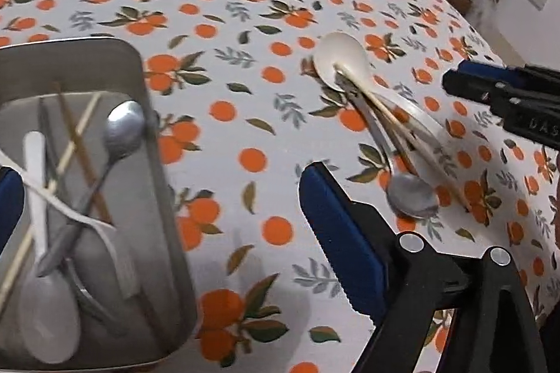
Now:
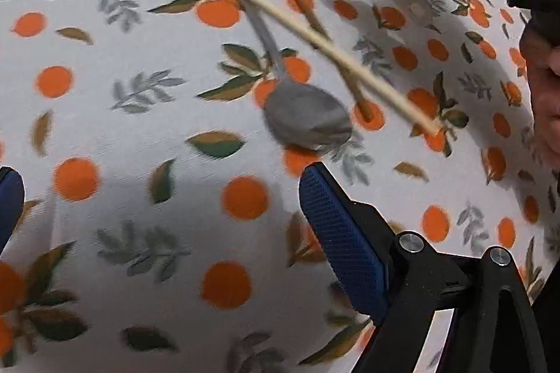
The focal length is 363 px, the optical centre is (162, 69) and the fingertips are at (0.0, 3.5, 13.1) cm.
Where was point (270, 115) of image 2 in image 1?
[389, 194]
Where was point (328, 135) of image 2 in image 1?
[422, 210]
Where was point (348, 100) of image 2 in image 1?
[432, 187]
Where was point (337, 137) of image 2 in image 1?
[427, 212]
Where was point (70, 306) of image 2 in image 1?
[275, 317]
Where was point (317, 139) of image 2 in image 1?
[415, 212]
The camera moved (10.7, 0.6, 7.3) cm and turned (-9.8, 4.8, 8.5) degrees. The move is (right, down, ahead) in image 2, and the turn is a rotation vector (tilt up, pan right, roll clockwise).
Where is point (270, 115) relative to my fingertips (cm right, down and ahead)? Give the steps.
In image 1: (389, 194)
Lens distortion: too large to triangulate
Depth ≈ 17.4 cm
Right of the camera ≈ 5.4 cm
Down from the camera ≈ 2.3 cm
Offset = (right, down, depth) - fingertips = (5.4, 2.3, 17.4) - (0.0, 3.5, 13.1) = (5.4, -1.2, 4.3) cm
Between the fingers? no
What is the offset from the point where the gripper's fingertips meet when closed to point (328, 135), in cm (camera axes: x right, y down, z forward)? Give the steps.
In image 1: (422, 210)
Lens distortion: too large to triangulate
Depth ≈ 15.4 cm
Right of the camera ≈ 7.7 cm
Down from the camera ≈ 3.1 cm
Offset = (right, down, depth) - fingertips = (7.7, 3.1, 15.4) - (0.0, 3.5, 13.1) = (7.7, -0.4, 2.3) cm
Between the fingers? no
